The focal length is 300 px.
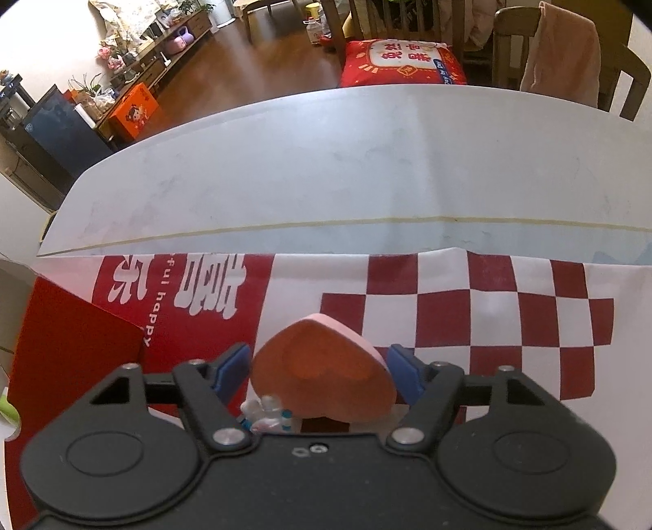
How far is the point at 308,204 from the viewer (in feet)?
0.75

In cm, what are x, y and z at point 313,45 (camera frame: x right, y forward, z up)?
(-5.2, 190.8, 186.8)

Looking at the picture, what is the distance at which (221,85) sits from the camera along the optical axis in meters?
1.94

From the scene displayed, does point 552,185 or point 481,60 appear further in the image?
point 481,60

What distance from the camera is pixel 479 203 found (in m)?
0.20

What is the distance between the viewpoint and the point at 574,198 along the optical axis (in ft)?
0.57

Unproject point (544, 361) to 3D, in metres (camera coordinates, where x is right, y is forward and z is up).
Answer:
(0.129, 0.136, -0.047)

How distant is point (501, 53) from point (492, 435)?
2.378 ft

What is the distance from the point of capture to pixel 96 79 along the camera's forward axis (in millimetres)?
1679

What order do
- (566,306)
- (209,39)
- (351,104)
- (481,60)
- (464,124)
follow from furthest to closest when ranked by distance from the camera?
(209,39), (481,60), (351,104), (464,124), (566,306)

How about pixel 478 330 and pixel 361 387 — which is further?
pixel 478 330

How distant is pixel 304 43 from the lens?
196.9 cm

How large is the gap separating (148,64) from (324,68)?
6.100 ft

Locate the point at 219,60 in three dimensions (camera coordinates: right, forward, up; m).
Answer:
(-0.980, 2.266, 2.121)

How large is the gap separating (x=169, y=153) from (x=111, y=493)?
379 millimetres

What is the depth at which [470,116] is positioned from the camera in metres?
0.23

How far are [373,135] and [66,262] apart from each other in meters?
0.40

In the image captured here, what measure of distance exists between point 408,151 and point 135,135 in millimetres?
2538

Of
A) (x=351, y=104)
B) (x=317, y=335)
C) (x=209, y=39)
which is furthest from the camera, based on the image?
(x=209, y=39)

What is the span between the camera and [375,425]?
5.63 inches

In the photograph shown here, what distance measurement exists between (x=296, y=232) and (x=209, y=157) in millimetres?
157

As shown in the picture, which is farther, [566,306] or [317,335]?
[566,306]

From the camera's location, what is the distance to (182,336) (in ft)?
0.68
